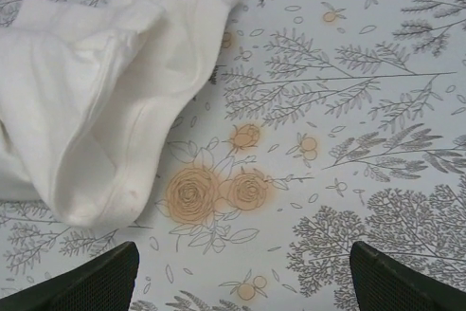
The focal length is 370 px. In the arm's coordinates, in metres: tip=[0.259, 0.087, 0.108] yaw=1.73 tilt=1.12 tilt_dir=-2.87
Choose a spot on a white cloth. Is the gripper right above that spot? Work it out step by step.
White cloth: pixel (72, 94)
Going straight down, the gripper lands at: (279, 265)
Gap right in the image ≈ -0.107 m
Gap up in the image ≈ 0.093 m
Image right, in the arm's axes = (cos(yaw), sin(yaw)) = (cos(1.73), sin(1.73)) = (-0.159, 0.987)
Image up, in the arm's axes = (-sin(yaw), cos(yaw)) = (-0.987, -0.159)
Move = gap right × image right + gap up × image up = -0.107 × (-0.159, 0.987) + 0.093 × (-0.987, -0.159) = (-0.075, -0.120) m
Goal = tip + move = (0.259, 0.087) + (-0.075, -0.120) = (0.184, -0.033) m
Distance to move = √((-0.075)² + (-0.120)²) = 0.142 m
Lined up (within 0.02 m)? 0.142 ≥ 0.02, so no
